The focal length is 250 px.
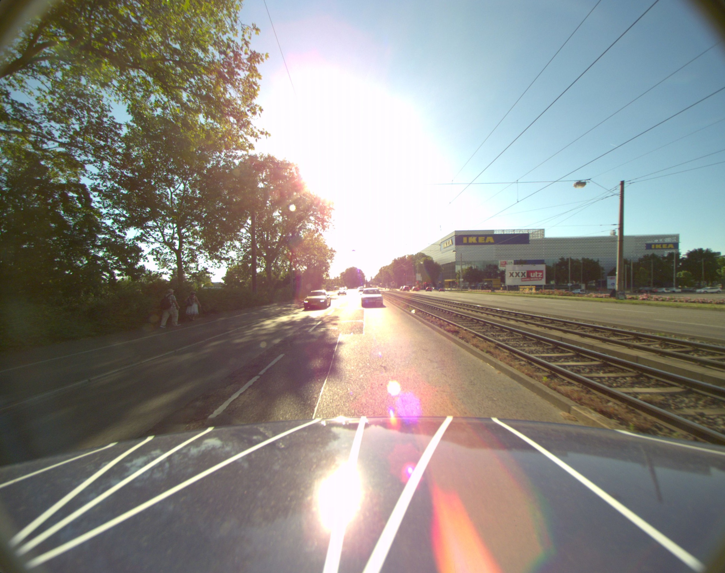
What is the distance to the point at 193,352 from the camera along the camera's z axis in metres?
7.48

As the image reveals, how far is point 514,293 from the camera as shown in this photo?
136ft

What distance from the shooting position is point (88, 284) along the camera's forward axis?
34.9ft

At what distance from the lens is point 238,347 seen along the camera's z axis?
303 inches

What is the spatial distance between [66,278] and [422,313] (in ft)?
51.0

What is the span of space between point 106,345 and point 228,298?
10250mm

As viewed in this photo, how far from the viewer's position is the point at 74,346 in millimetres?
7898

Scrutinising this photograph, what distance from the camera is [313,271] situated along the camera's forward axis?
5182cm

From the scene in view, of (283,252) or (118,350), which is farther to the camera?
(283,252)

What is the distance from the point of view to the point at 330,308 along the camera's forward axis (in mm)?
20153

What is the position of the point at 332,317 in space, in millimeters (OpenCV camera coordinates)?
(-1720, 1573, 14109)

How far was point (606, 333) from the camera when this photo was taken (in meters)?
8.41

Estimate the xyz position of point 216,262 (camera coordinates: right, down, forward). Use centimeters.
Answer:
(-1034, -186, 1786)

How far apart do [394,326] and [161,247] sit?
1475 cm

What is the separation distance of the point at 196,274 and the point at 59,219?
22.6 feet

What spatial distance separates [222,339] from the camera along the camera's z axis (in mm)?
9239

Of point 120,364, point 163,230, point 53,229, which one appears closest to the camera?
point 120,364

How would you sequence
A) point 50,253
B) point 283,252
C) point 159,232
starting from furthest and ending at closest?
point 283,252 > point 159,232 > point 50,253

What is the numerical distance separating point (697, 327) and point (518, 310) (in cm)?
674

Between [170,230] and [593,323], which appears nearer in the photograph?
[593,323]

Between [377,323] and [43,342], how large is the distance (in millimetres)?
10620

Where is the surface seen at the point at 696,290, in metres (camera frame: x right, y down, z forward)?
(90.97, 0.24, 69.57)
